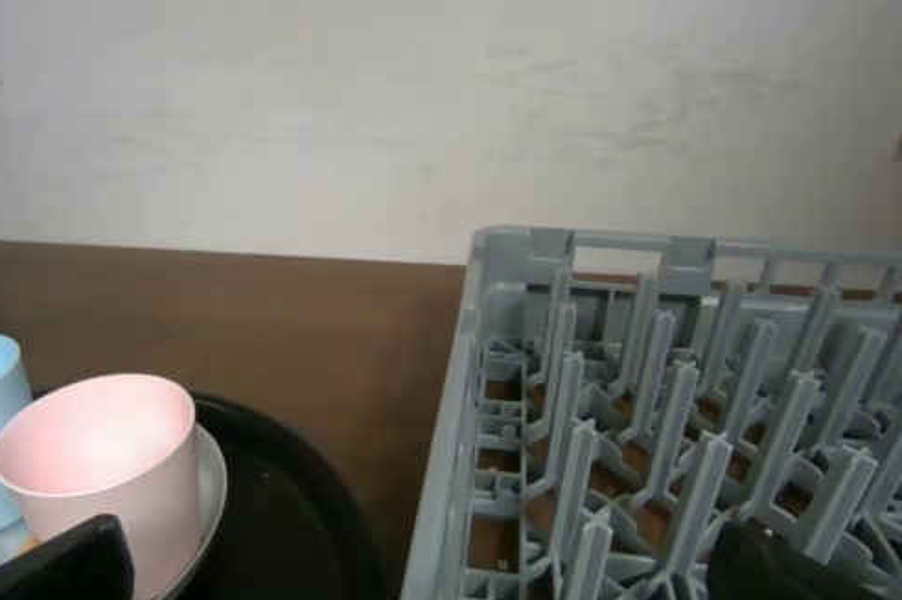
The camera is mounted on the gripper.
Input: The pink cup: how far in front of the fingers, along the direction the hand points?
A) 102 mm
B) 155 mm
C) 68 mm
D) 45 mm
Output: B) 155 mm
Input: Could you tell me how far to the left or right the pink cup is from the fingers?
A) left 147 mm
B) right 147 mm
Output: A) left 147 mm
